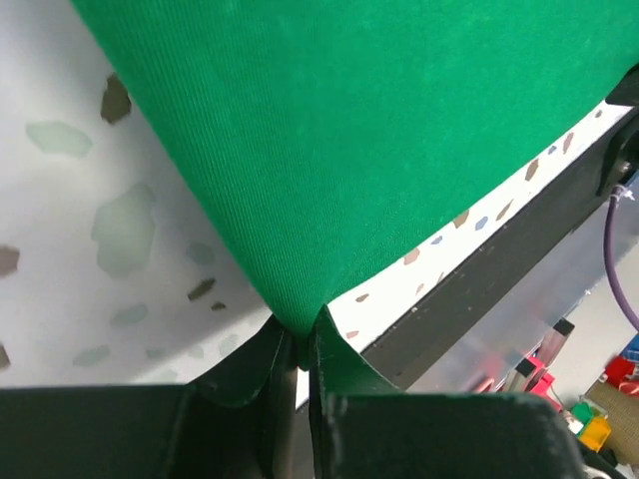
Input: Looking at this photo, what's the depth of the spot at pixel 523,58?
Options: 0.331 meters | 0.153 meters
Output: 0.153 meters
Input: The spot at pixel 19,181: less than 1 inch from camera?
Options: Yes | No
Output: No
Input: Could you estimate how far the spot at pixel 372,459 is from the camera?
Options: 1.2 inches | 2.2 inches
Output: 1.2 inches
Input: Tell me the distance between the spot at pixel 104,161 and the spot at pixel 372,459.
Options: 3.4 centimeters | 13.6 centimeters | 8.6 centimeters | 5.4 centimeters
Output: 8.6 centimeters
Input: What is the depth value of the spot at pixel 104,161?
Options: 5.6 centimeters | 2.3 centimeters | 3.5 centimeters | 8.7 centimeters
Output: 8.7 centimeters
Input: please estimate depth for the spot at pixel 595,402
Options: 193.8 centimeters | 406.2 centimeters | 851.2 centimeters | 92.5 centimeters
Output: 193.8 centimeters
